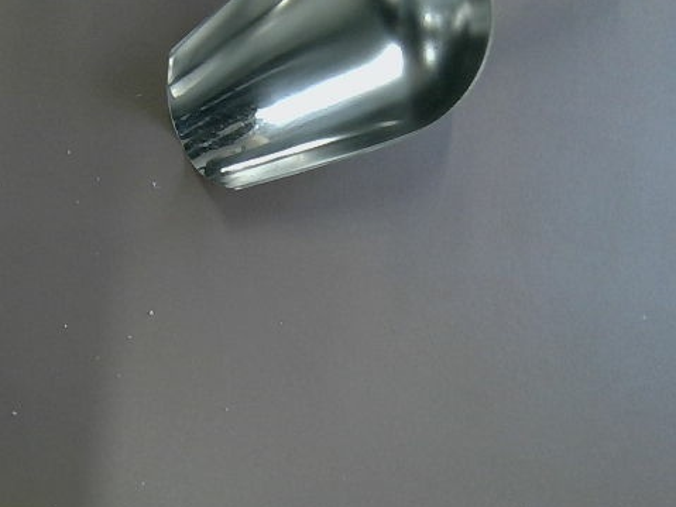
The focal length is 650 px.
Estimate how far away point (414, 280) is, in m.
0.330
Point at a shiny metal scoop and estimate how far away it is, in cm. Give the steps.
Location: (319, 79)
Opposite edges: (167, 92), (466, 92)
Apparent size = 466 − 167 = 299 px
Real size ≈ 13.5 cm
Depth = focal length × real size ÷ apparent size = 650 × 13.5 ÷ 299 = 29.3 cm
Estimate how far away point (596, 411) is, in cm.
33.9
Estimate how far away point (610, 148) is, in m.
0.328
